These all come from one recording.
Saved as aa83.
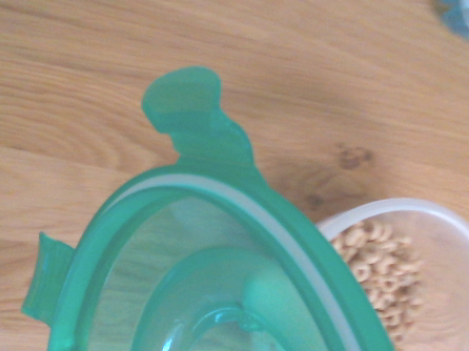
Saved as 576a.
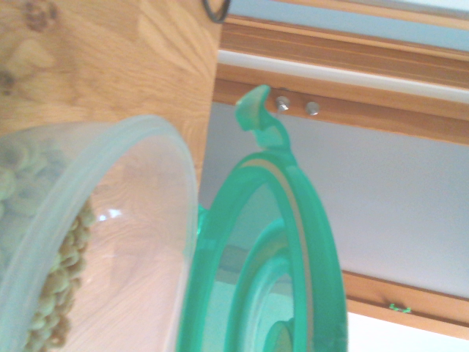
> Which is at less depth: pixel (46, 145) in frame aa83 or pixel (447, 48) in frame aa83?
pixel (46, 145) in frame aa83
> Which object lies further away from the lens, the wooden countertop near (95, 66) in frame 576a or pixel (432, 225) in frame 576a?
pixel (432, 225) in frame 576a
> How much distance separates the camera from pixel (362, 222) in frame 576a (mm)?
1728mm
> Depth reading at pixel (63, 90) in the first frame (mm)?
352mm
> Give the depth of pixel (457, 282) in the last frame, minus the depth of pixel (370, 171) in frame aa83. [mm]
1257mm
